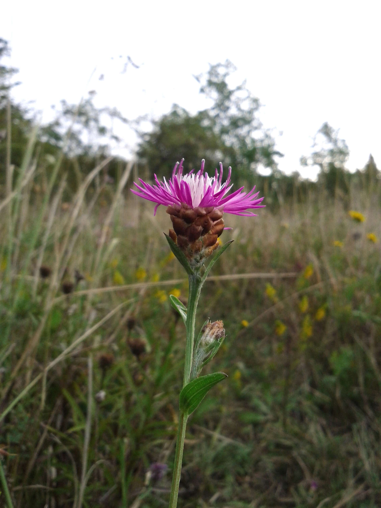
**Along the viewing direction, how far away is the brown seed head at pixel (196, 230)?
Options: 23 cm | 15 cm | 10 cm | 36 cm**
15 cm

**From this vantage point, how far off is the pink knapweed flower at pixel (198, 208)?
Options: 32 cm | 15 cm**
15 cm

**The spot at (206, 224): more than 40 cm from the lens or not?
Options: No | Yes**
No

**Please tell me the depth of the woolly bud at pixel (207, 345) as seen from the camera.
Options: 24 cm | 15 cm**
15 cm

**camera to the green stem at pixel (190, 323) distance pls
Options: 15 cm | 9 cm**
15 cm

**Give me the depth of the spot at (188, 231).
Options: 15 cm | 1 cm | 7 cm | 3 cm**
15 cm

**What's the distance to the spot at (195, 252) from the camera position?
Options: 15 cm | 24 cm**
15 cm

